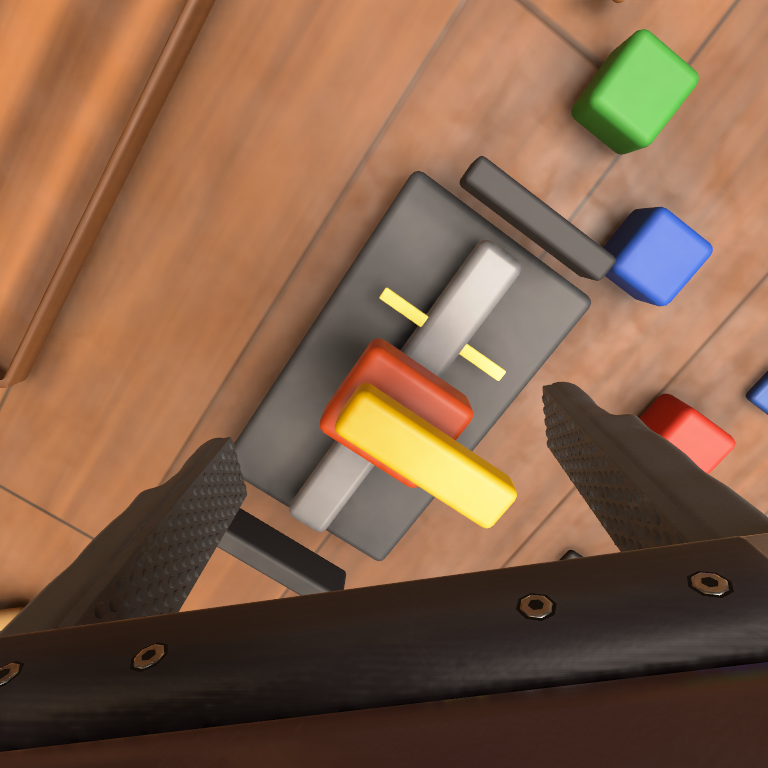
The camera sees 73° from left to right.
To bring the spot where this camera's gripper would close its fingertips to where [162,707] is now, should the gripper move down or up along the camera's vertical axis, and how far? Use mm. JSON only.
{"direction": "down", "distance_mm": 16}

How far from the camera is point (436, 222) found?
0.312m

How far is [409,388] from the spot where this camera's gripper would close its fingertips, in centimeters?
9.7

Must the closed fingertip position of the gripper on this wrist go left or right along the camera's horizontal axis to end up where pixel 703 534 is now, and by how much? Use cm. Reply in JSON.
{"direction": "right", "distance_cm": 5.3}

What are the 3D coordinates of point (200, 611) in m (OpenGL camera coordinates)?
(-0.027, -0.033, -0.075)

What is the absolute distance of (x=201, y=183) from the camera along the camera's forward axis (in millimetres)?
335

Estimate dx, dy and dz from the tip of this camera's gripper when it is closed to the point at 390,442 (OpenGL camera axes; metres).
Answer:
(0.001, -0.008, -0.072)

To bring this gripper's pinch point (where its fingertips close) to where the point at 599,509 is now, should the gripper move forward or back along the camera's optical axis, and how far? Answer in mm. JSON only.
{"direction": "back", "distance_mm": 51}

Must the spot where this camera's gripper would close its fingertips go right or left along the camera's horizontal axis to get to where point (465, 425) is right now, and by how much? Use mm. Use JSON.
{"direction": "right", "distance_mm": 43}

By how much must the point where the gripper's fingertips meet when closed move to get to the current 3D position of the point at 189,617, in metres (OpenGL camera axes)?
(-0.030, -0.013, 0.111)

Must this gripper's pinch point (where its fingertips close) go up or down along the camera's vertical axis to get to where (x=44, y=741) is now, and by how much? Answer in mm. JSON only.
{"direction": "down", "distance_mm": 20}

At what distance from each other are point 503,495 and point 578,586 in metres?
0.203

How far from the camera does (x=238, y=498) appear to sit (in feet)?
0.593

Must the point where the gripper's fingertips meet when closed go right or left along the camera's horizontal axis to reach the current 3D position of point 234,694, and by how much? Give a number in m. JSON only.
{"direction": "left", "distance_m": 0.019}

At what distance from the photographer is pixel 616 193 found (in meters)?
0.329

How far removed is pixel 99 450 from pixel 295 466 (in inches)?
6.22

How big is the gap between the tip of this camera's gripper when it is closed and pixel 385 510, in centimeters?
19.7

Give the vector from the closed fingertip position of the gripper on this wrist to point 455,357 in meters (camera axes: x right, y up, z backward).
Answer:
(0.042, 0.037, -0.129)

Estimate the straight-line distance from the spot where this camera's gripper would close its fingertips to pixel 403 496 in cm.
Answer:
19.1

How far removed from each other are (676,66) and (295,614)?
0.330m
